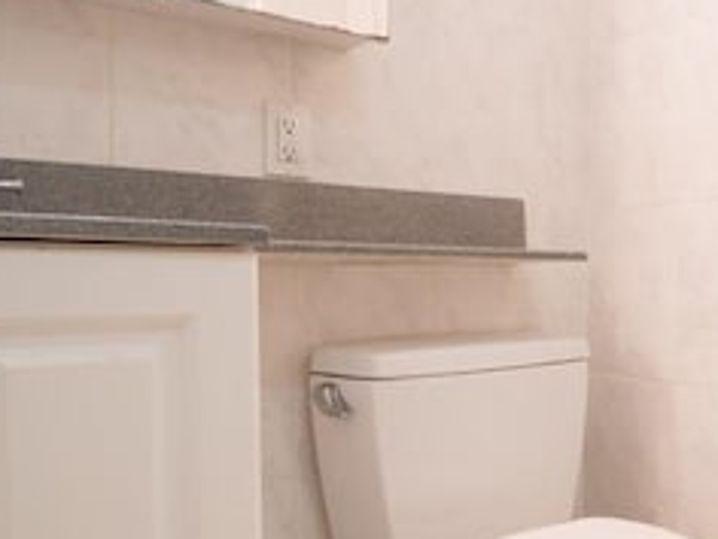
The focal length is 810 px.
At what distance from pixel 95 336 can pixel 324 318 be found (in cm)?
61

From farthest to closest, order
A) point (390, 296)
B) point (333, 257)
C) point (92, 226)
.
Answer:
point (390, 296) → point (333, 257) → point (92, 226)

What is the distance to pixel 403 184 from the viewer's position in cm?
143

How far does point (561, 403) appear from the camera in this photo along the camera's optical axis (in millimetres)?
1295

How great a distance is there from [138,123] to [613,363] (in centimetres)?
90

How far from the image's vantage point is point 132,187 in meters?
1.22

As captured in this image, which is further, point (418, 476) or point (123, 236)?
point (418, 476)

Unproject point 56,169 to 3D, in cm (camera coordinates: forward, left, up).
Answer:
(119, 36, 12)

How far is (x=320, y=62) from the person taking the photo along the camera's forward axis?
4.54 feet

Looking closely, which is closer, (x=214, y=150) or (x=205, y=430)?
(x=205, y=430)

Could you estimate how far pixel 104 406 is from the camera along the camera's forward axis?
2.53ft

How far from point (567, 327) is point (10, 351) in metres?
1.06

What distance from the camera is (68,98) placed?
124 cm

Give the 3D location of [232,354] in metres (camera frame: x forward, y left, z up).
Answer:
(0.81, 0.10, -0.08)

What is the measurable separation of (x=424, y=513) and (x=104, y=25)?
808 millimetres

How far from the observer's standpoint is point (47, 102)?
123cm

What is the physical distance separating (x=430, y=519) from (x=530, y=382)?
0.86ft

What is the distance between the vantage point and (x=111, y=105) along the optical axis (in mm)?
1265

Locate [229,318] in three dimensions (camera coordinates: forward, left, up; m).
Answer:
(0.81, 0.11, -0.05)

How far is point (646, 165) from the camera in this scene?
4.77 feet

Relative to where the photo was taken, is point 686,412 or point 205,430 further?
point 686,412

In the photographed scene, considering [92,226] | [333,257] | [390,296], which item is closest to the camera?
[92,226]

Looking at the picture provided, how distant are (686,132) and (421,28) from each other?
496 millimetres
